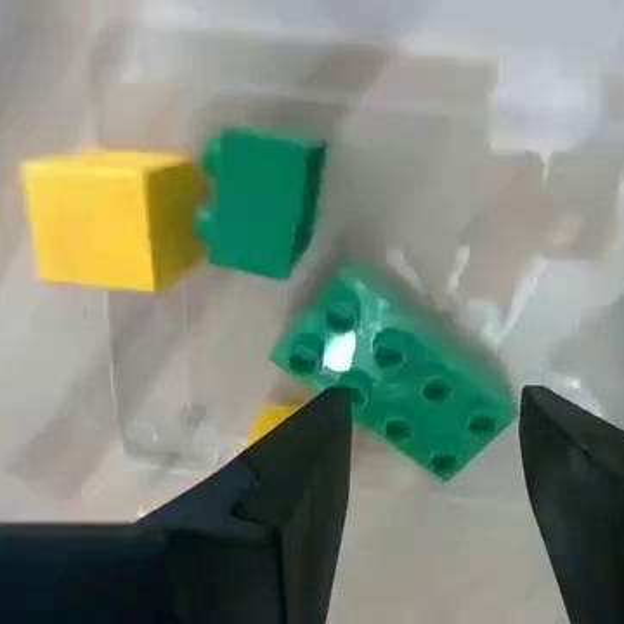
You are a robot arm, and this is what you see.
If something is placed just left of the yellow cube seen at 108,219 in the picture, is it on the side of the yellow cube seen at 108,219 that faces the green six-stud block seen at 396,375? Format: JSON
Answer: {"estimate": "no"}
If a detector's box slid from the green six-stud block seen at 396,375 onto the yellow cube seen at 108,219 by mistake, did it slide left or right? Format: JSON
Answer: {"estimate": "left"}
